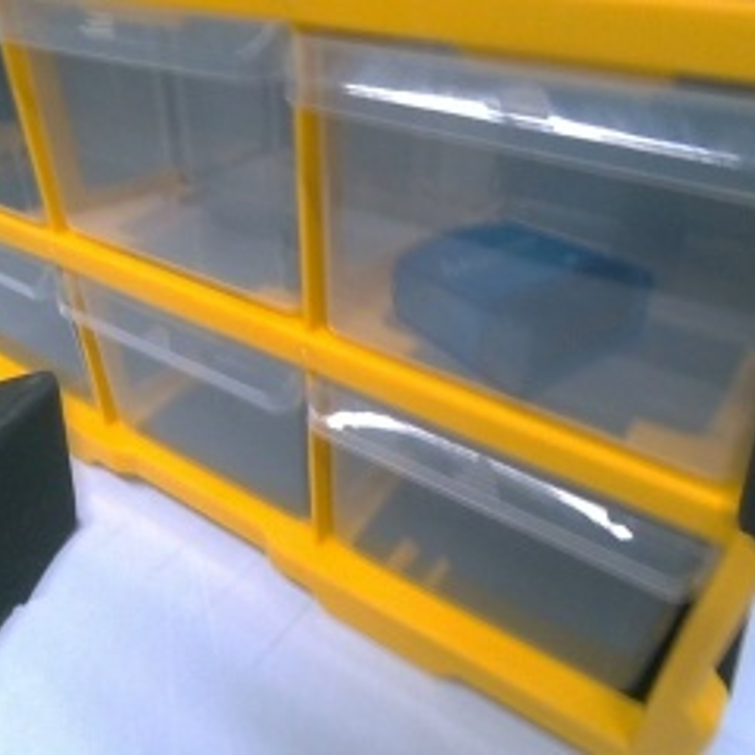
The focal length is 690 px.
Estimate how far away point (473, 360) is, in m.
0.176
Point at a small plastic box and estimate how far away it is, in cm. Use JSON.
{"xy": [592, 555], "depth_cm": 17.2}
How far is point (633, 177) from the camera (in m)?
0.128
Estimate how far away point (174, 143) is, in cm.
20.0
